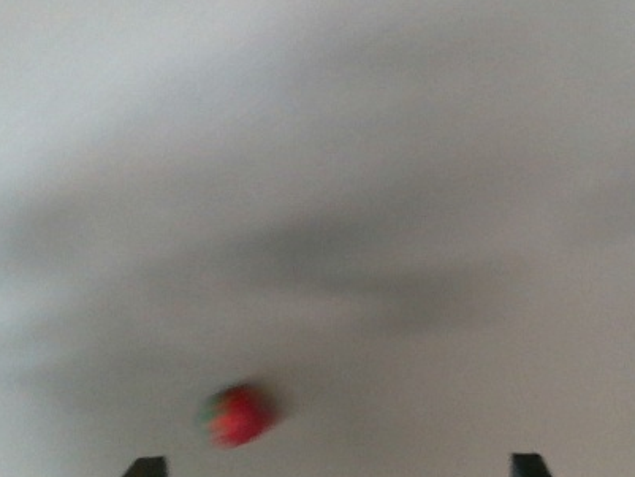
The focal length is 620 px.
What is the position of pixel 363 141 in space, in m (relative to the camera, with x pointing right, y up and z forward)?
(0.021, 0.043, 0.276)

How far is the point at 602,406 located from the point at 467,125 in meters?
0.154

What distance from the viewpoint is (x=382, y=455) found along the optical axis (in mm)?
352

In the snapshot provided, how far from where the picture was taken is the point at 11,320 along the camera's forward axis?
1.357ft

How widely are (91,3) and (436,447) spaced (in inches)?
11.30

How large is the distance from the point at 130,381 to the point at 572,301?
0.896ft

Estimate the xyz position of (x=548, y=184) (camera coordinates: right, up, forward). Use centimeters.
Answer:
(9.8, 2.3, 25.2)

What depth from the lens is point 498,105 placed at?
24.6cm

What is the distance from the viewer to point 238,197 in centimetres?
31.4

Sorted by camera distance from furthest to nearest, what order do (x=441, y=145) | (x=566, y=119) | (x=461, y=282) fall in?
1. (x=461, y=282)
2. (x=441, y=145)
3. (x=566, y=119)

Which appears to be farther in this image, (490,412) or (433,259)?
(490,412)

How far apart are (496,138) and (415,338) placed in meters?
0.112

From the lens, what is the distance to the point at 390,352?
32.0 centimetres

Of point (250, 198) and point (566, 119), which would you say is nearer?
point (566, 119)

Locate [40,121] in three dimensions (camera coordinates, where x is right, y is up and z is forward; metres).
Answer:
(-0.146, 0.062, 0.340)

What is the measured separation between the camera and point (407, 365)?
31.9 centimetres

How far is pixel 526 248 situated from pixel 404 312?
7.1 centimetres

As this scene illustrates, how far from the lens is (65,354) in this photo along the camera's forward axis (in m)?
0.408

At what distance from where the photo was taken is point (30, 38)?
322 mm

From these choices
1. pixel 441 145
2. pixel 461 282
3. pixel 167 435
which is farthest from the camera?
pixel 167 435

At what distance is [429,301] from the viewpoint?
11.72 inches

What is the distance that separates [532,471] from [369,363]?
0.652 feet

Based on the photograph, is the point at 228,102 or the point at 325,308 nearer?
the point at 228,102
